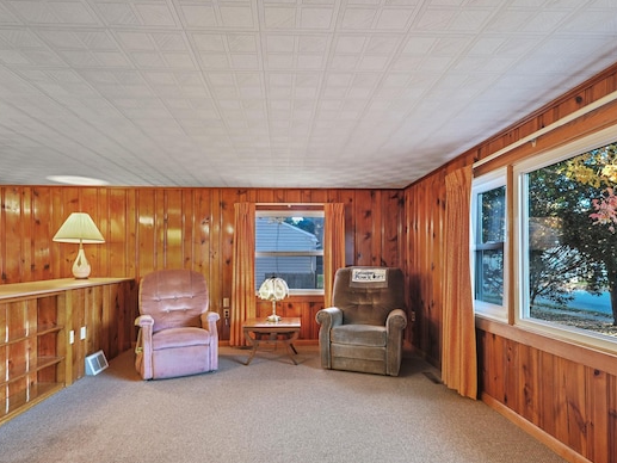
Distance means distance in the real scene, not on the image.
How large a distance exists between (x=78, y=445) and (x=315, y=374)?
7.08ft

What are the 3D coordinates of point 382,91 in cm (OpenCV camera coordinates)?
(42, -81, 218)

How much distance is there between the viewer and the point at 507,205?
2921mm

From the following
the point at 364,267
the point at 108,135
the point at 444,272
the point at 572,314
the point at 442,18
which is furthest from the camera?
the point at 364,267

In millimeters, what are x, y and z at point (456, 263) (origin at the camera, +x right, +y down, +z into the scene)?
(1327, 287, 3386)

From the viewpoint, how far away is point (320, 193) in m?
5.34

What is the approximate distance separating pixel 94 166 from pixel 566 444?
182 inches

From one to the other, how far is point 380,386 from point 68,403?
270 centimetres

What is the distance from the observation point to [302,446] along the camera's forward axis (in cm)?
234

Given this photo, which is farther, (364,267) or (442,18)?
(364,267)

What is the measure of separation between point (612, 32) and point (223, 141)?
250 cm

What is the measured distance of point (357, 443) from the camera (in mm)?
2385

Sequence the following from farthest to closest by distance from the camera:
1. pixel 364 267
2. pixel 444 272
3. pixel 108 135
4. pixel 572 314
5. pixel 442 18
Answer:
pixel 364 267 → pixel 444 272 → pixel 108 135 → pixel 572 314 → pixel 442 18

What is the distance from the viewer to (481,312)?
3376 millimetres

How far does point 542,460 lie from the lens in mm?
2242

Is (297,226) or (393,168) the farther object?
(297,226)

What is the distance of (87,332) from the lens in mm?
3901

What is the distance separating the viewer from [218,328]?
515 centimetres

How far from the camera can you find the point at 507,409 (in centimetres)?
283

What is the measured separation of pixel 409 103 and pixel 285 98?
0.77 meters

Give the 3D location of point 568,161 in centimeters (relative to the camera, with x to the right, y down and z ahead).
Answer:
(166, -44, 244)

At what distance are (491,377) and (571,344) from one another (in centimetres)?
98

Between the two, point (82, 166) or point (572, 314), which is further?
point (82, 166)
